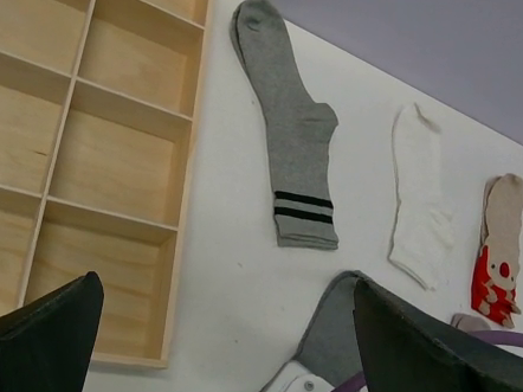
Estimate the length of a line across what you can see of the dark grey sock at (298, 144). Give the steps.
Actual span ~ 30.8 cm
Opposite edges: (266, 2), (323, 249)
Span in pixels = sqrt((323 - 266)**2 + (249 - 2)**2) = 253 px
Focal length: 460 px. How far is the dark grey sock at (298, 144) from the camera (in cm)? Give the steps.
Distance = focal length * actual span / span in pixels = 460 * 30.8 / 253 = 56.0 cm
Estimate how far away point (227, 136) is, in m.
0.502
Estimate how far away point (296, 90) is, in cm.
56.2
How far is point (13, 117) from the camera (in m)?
0.394
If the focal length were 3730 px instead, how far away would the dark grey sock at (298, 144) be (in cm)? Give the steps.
Distance = focal length * actual span / span in pixels = 3730 * 30.8 / 253 = 454.1 cm
